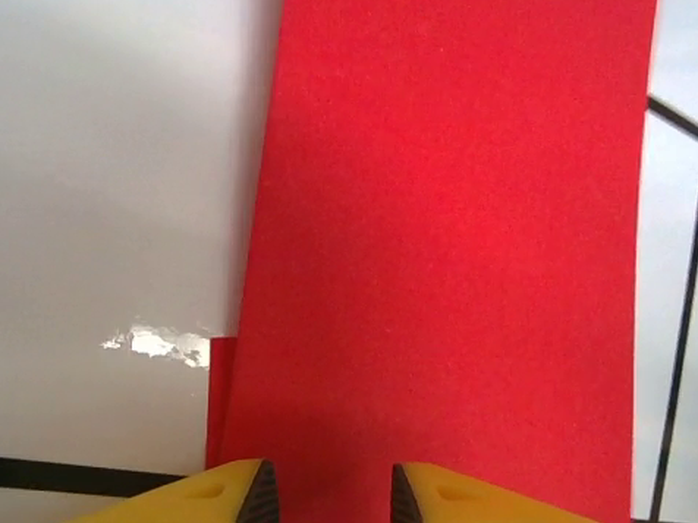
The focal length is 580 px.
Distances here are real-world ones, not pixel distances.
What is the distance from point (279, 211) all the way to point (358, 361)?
2.9 centimetres

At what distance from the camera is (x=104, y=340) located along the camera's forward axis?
82 millimetres

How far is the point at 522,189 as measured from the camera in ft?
0.40

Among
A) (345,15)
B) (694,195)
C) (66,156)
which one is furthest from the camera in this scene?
(694,195)

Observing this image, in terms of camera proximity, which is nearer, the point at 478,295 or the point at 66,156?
the point at 66,156

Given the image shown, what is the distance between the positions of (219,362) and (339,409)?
23mm

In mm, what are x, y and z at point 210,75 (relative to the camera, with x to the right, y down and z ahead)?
(-22, -29, 91)

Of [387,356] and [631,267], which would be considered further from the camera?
[631,267]

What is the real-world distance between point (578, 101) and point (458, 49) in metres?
0.03

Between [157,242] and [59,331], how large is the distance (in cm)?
1.9

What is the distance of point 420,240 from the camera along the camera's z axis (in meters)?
0.11

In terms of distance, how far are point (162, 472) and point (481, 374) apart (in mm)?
63

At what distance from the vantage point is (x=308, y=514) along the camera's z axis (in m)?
0.10

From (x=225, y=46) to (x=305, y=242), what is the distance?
0.03 m

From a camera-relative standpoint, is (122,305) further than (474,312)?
No

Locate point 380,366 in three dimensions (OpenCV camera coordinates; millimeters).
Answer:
(6, 19, 103)

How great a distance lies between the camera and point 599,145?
0.439 feet

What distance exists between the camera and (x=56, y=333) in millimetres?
79

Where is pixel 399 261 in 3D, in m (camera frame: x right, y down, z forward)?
(0.009, 0.000, 0.106)

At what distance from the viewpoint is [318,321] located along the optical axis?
0.320 feet

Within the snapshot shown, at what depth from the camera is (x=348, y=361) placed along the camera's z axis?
3.94 inches

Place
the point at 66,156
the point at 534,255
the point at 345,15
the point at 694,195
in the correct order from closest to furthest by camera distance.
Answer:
1. the point at 66,156
2. the point at 345,15
3. the point at 534,255
4. the point at 694,195

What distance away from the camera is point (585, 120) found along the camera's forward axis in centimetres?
13.2
